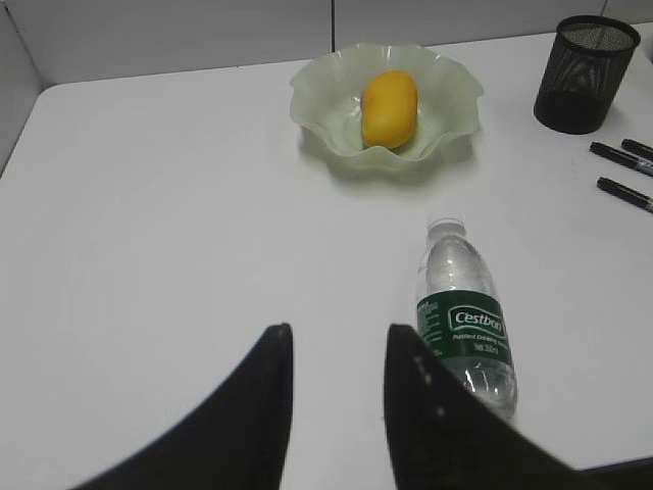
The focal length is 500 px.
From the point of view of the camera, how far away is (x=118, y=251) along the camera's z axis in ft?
1.547

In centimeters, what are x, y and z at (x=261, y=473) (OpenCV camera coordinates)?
(-1.0, 3.9, 8.0)

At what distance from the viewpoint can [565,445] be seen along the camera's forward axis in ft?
1.116

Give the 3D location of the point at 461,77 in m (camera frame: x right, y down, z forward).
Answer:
(0.151, -0.167, 0.563)

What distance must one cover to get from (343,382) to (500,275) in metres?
0.170

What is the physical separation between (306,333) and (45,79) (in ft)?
1.725

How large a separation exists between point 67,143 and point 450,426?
24.29 inches

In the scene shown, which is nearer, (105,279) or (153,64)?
(105,279)

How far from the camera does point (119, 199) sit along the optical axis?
0.520m

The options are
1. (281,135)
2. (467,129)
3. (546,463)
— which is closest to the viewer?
(546,463)

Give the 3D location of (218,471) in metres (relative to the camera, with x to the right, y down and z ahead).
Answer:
(-0.014, 0.031, 0.064)

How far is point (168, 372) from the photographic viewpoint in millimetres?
386

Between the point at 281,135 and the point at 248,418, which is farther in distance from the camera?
the point at 281,135

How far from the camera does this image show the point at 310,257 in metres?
0.459

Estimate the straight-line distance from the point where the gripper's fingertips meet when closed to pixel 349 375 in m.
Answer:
0.271

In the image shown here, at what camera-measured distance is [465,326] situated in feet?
1.123

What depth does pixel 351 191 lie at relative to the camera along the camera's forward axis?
1.697 feet

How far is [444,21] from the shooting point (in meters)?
0.697

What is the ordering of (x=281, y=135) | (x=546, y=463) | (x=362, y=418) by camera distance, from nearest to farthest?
(x=546, y=463) < (x=362, y=418) < (x=281, y=135)

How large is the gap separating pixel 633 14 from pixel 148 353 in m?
0.793

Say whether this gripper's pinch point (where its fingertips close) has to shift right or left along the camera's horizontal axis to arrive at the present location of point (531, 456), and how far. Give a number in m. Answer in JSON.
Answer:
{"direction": "right", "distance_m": 0.025}

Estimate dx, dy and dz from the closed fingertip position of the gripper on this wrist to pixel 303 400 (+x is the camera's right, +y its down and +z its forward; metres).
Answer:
(-0.019, 0.095, 0.246)

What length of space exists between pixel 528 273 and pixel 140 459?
42.3 cm

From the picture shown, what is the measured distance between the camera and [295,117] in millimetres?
526

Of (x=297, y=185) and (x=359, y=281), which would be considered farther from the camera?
(x=297, y=185)

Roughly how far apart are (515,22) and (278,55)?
0.339 m

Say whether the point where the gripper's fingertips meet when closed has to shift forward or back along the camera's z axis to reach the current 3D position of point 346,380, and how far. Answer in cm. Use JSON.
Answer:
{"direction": "forward", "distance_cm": 25.6}
